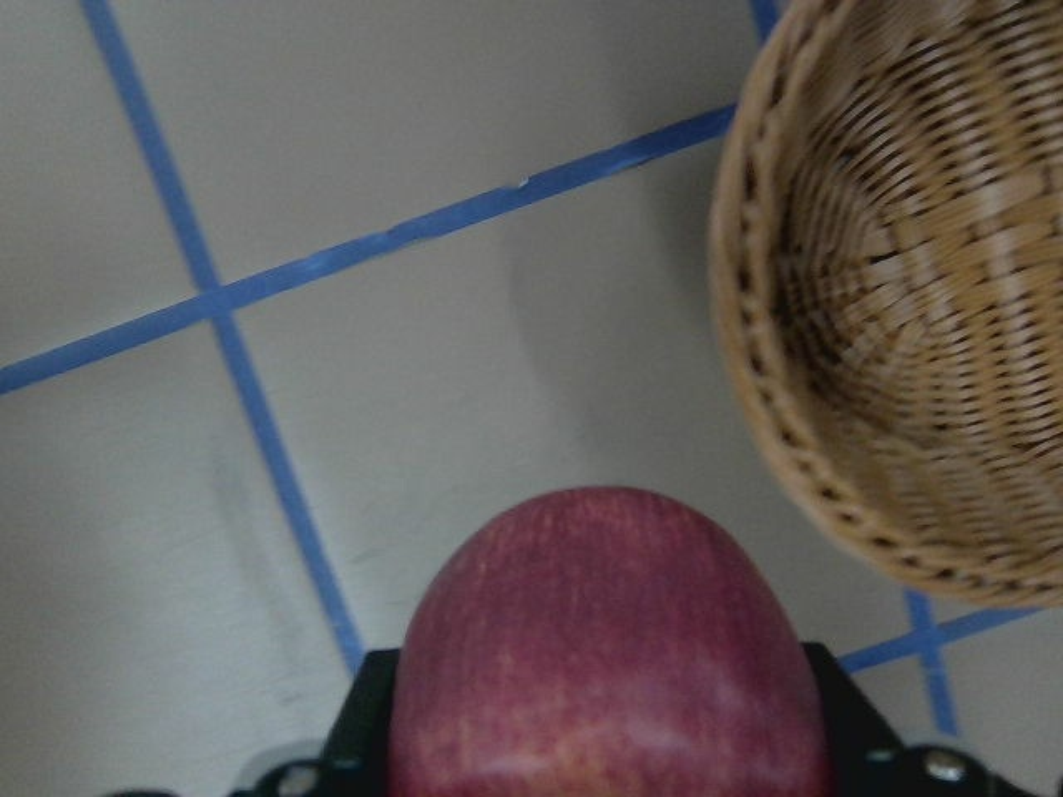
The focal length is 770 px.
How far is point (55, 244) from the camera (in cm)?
29.4
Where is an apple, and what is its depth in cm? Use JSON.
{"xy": [600, 648], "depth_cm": 11.5}
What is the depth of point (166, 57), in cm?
28.3
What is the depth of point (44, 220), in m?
0.292
